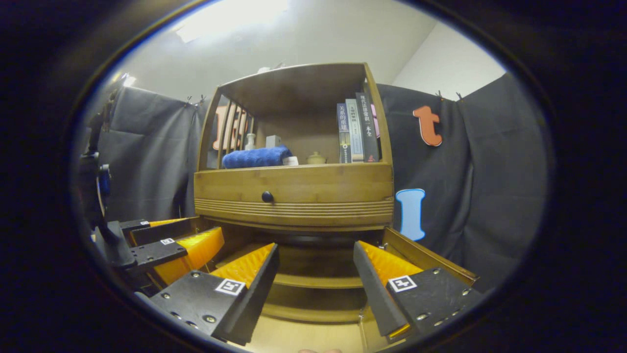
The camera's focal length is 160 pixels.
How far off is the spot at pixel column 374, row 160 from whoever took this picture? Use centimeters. 39.2 centimeters
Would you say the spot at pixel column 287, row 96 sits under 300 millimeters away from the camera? No
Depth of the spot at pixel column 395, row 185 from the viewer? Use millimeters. 673 millimeters
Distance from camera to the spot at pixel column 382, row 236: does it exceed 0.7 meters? No
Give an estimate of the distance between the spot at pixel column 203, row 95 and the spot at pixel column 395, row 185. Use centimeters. 143.0 centimeters
